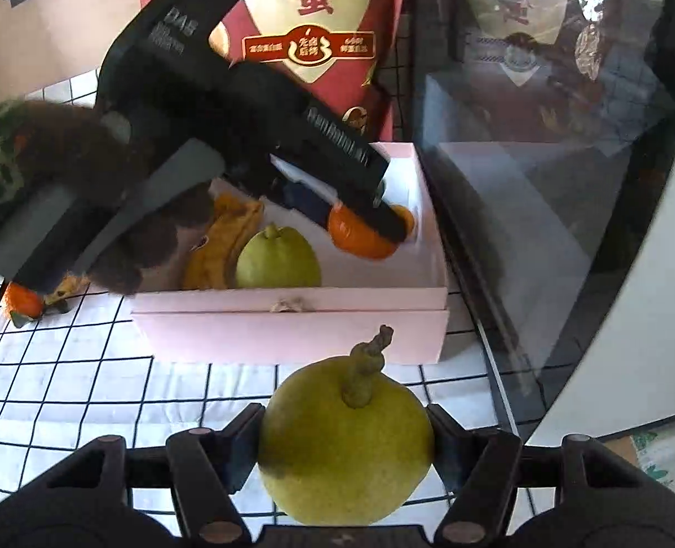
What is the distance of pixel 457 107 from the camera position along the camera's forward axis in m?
0.30

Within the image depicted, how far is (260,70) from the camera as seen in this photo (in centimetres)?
15.3

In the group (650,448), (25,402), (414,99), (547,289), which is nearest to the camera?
(547,289)

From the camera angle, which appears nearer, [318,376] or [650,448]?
[318,376]

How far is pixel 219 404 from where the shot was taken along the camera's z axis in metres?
0.25

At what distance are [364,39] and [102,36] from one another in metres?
0.34

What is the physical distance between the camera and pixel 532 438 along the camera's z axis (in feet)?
0.57

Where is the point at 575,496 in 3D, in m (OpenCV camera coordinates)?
(0.043, 0.039, 0.057)

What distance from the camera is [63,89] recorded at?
42.3 centimetres

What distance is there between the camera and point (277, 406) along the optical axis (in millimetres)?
110

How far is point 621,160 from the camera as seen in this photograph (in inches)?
4.07

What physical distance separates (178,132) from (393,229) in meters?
0.13

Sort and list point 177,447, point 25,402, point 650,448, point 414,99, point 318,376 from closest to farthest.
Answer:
point 177,447, point 318,376, point 650,448, point 25,402, point 414,99

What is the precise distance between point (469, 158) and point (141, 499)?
0.31 metres

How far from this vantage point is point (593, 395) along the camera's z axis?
0.15m

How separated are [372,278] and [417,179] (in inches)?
3.67

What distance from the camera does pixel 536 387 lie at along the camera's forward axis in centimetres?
17.1

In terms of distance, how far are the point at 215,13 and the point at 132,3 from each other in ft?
1.18

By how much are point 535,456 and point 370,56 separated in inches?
13.56

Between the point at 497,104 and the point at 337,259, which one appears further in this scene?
the point at 337,259

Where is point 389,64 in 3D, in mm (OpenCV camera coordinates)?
(49, -203, 359)

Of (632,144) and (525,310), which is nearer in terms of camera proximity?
(632,144)

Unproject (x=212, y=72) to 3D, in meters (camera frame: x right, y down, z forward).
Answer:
(-0.051, -0.083, 0.149)
